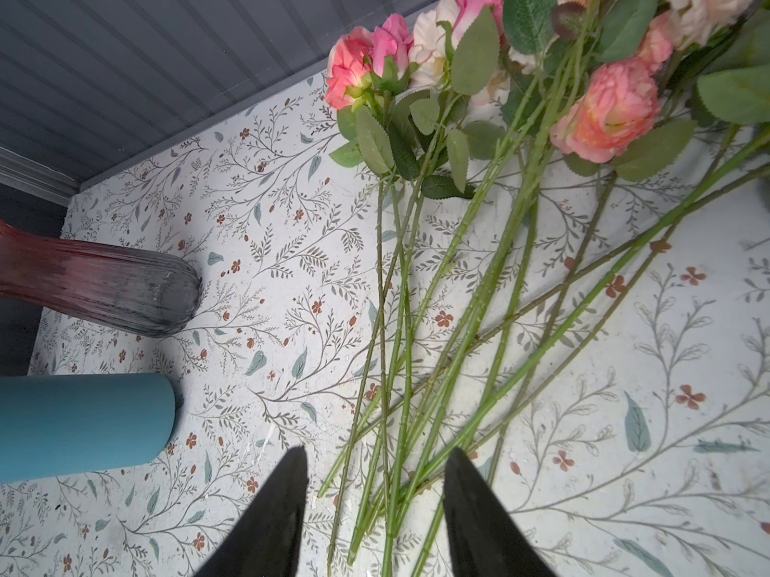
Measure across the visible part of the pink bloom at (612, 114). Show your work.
Actual span ≈ 4.9 cm
Endpoints: (586, 94), (641, 136)
Span in the image = sqrt((641 - 586)^2 + (136 - 94)^2) = 69 px
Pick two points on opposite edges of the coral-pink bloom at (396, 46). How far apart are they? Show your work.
Actual span ≈ 3.9 cm
Endpoints: (373, 46), (411, 46)
Span in the image = 411 - 373 = 38 px
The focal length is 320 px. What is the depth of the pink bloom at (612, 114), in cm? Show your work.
Distance from the camera = focal length * actual span / span in the image = 320 * 4.9 / 69 = 22.7 cm
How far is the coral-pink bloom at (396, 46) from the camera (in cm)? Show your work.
Distance from the camera = focal length * actual span / span in the image = 320 * 3.9 / 38 = 32.8 cm
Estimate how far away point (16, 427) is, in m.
0.274
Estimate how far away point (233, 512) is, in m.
0.333
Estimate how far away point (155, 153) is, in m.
0.570
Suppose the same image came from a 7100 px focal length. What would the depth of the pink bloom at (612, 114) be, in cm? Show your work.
Distance from the camera = focal length * actual span / span in the image = 7100 * 4.9 / 69 = 504.2 cm
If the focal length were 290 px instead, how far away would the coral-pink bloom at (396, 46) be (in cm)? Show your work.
Distance from the camera = focal length * actual span / span in the image = 290 * 3.9 / 38 = 29.8 cm
